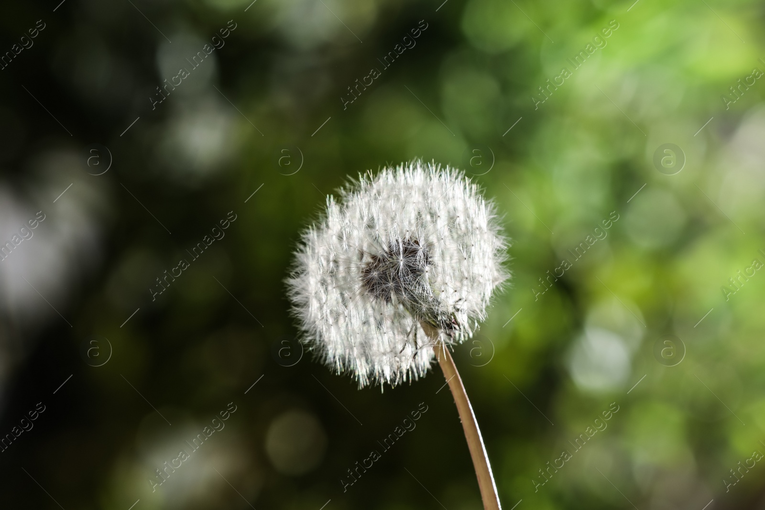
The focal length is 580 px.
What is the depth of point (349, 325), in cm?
10.9
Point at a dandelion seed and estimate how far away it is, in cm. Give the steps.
Location: (396, 271)
Edge pixels: (321, 357), (474, 184)
Apparent size = √((474 − 321)² + (357 − 184)²) = 231 px
Actual size ≈ 4.3 cm
Depth = focal length × actual size ÷ apparent size = 580 × 4.3 ÷ 231 = 10.8 cm
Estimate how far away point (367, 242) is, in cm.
10.5
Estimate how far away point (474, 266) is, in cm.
10.7
